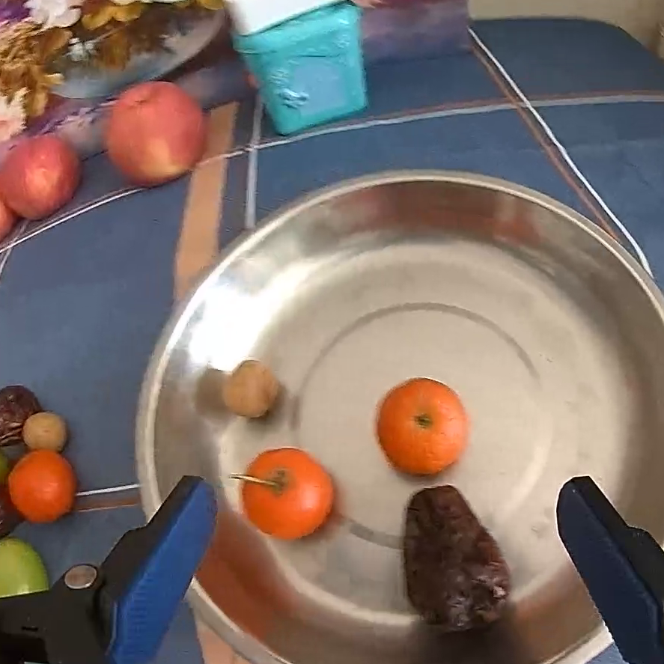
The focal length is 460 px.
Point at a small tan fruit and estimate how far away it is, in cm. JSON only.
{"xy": [251, 390], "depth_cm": 19.2}
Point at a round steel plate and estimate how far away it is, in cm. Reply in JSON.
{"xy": [536, 261], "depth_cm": 21.4}
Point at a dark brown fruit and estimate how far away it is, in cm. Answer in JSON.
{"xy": [454, 561], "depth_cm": 14.3}
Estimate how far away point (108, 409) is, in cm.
21.4
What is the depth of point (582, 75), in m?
0.307
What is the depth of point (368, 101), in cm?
30.7
